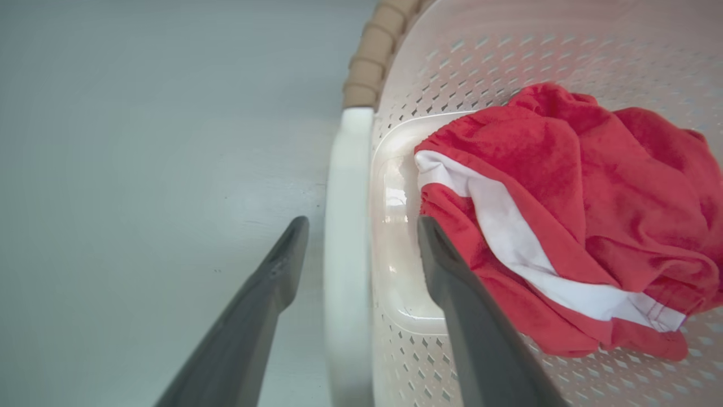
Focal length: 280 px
Answer this for the image: the point at (588, 284) closer to the camera than the point at (149, 120)? (Y/N) Y
Find the depth of the point at (544, 327). Report lengths in millimeters. Roughly is fine. It's 157 mm away.
How far does the point at (149, 120) sit from the point at (544, 327)? Report lengths in millimeters. Roughly is fine. It comes to 315 mm.
Distance of the point at (212, 134) relative to the point at (553, 164)? Report lengths in millimeters. Roughly is fine. Approximately 243 mm.
What distance separates the point at (212, 134) from the camera? Report lengths in millimeters. Roughly is fine. Estimated at 218 mm.
Quick one: depth of the point at (553, 164)? Report lengths in millimeters. Roughly is fine. About 155 mm from the camera.
the point at (615, 213) further than 60 mm from cam
(Y/N) Y
